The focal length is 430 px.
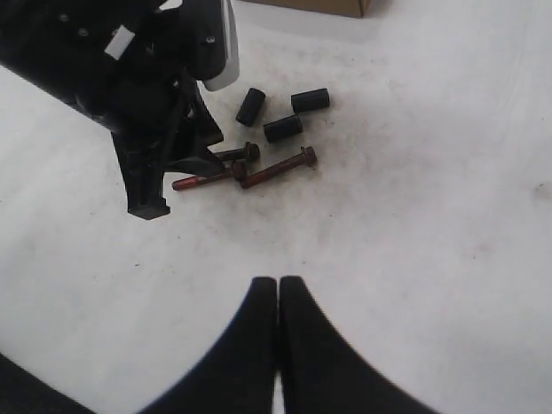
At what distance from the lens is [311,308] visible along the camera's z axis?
0.097 m

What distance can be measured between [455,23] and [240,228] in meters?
0.272

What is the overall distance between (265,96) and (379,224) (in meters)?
0.166

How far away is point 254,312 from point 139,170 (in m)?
0.215

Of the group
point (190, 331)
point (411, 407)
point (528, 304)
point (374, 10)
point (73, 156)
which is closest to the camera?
point (411, 407)

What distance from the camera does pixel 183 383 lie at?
70 mm

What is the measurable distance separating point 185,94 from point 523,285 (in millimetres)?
277

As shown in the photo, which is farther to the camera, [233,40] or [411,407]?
[233,40]

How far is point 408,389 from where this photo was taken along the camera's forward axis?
0.321m

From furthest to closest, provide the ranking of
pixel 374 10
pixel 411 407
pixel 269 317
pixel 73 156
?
pixel 73 156 > pixel 374 10 > pixel 269 317 > pixel 411 407

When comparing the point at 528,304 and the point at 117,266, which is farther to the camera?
the point at 117,266

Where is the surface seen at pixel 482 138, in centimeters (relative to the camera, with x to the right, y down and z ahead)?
(17.0, -5.6, 35.6)

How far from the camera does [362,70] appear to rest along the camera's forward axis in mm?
404

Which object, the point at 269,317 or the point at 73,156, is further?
the point at 73,156

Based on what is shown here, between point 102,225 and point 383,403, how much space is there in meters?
0.415

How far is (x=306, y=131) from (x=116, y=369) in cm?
27.0

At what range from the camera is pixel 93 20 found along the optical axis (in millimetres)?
236

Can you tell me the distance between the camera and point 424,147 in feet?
1.205

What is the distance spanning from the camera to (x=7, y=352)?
0.423m

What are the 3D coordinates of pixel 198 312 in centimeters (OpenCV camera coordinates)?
(-6.7, 9.1, 38.2)

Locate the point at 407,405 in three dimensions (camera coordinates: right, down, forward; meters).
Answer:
(0.019, 0.028, 0.064)

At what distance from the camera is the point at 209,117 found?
1.186 ft

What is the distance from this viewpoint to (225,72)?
259 mm
